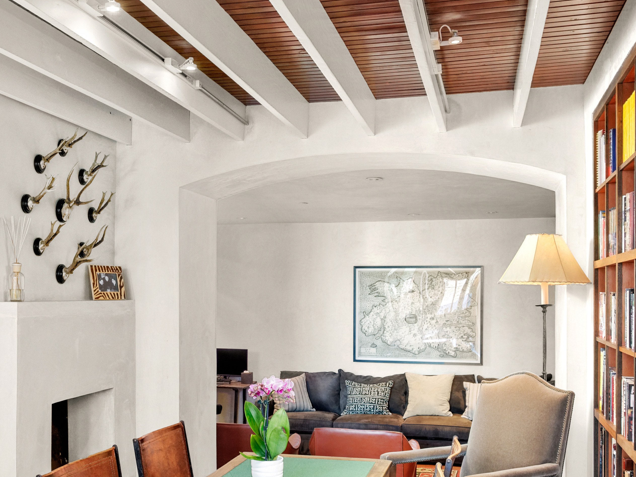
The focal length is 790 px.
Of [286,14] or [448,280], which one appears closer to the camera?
[286,14]

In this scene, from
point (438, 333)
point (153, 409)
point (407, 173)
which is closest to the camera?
point (153, 409)

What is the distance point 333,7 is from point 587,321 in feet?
7.78

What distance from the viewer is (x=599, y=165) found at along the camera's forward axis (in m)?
4.31

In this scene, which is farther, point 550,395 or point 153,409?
point 153,409

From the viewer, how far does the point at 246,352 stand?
9.33 metres

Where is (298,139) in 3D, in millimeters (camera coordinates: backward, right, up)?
(-5044, -132, 618)

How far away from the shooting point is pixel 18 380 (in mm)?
3844

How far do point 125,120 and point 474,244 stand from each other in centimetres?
516

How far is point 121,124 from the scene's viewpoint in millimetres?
5177

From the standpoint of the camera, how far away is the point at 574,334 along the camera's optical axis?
15.3ft

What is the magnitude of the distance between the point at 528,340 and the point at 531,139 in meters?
4.74

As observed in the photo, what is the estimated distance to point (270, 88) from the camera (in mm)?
4237

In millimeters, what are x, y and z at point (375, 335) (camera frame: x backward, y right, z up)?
(-9450, 680, -1179)

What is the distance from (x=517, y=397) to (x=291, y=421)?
434 cm

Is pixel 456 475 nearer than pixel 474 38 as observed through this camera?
No

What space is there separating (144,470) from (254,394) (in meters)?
0.49

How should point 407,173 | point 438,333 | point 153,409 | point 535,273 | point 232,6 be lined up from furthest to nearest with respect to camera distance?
point 438,333 → point 407,173 → point 153,409 → point 535,273 → point 232,6

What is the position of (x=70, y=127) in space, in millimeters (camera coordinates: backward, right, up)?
(-4742, -1501, 664)

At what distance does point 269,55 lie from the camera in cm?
415

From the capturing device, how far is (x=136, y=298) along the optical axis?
5.21 meters

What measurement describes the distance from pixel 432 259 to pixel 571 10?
19.4 feet

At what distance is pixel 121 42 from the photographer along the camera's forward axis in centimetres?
346
